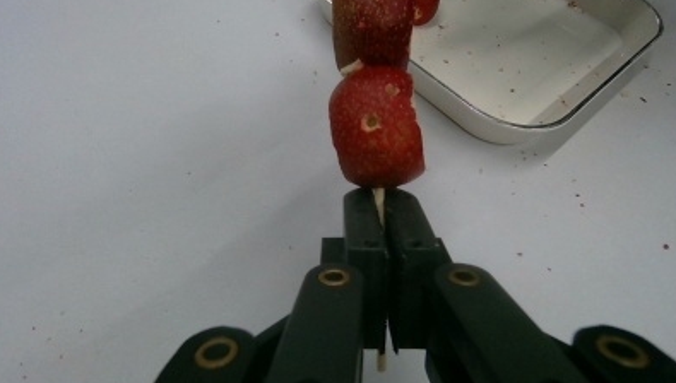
Does the gap between the lens and the thin wooden skewer at (380, 202) exceed 40 millimetres?

yes

From where this photo was taken, how far away is the surface at (387, 281)? (Unit: mm) Tell me briefly.

Depth: 81 millimetres.

Compared with the surface at (569, 281), is the surface at (271, 31) closer to the camera?

no

In terms of depth, which comes first from the camera: the surface at (65, 41) or the surface at (168, 185)? Tell me briefly.

the surface at (168, 185)

At what distance from the camera does the surface at (303, 45) appear? (Unit: mm) Tell me briefly.

Its depth is about 191 millimetres.

Estimate the distance from the camera to the surface at (180, 176). (Unit: mm) Tell me briefly.

That's 145 millimetres.

Estimate the true distance between the thin wooden skewer at (380, 202) and the surface at (271, 31). (Unit: mm) Tell me briefly.

They're about 141 millimetres apart.

What distance is there between the surface at (569, 281) and the surface at (303, 45)? (Unit: mm) Tell me briefly.

Somewhere around 159 millimetres.

